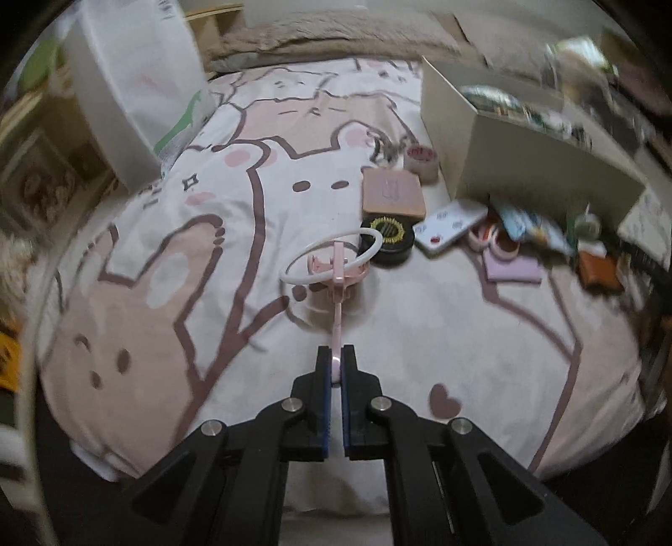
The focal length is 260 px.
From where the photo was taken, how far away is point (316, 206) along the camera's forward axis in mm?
255

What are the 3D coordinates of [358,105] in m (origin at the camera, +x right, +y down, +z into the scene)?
(0.047, -0.338, 0.389)

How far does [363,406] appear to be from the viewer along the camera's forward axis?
7.7cm

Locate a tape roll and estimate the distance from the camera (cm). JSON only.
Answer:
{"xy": [421, 162], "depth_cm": 25.4}

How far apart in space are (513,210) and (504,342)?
137mm

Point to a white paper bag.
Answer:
(139, 88)

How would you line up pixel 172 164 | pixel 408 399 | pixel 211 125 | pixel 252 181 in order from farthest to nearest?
pixel 211 125 → pixel 172 164 → pixel 252 181 → pixel 408 399

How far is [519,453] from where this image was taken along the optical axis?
12.6cm

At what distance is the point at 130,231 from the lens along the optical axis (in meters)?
0.254

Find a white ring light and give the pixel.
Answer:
[332,263]

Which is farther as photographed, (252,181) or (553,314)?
(252,181)

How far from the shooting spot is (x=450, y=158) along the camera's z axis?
244 mm

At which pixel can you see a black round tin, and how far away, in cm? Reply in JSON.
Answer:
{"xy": [389, 244], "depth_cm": 20.9}

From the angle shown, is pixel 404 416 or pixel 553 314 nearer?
pixel 404 416

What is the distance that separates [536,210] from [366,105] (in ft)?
1.136

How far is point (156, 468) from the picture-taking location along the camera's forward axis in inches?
1.70

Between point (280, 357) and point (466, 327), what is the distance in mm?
144

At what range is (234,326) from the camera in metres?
0.190

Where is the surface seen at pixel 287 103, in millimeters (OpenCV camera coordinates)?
(-88, -358, 404)

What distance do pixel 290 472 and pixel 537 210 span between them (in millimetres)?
341

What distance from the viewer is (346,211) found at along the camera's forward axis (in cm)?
25.0

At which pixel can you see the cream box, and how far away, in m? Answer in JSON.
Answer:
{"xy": [521, 147], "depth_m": 0.165}
